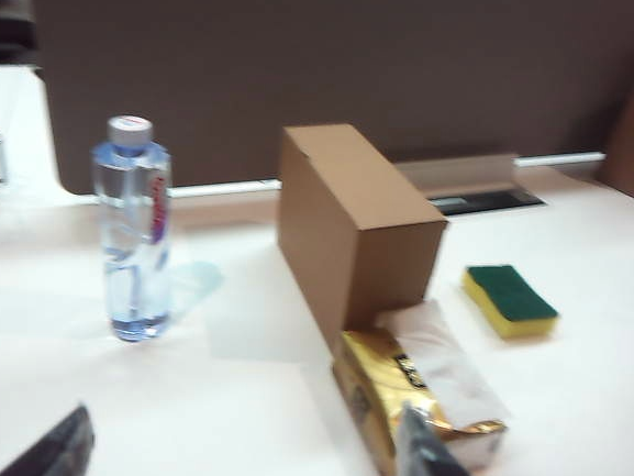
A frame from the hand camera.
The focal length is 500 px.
### Report the distance the tissue pack lies ahead of the fingertips along the gripper's heading. (in inches)
9.5 in.

### How far forward along the approach axis does the bottle sit relative to the gripper's fingertips (inches)?
13.1 in.

### what sideways move puts the gripper in line with the bottle (inches)?
Left: 5.4 in.

### How far is the tissue pack laterally from where the fingertips are (inches)?
Right: 4.4 in.

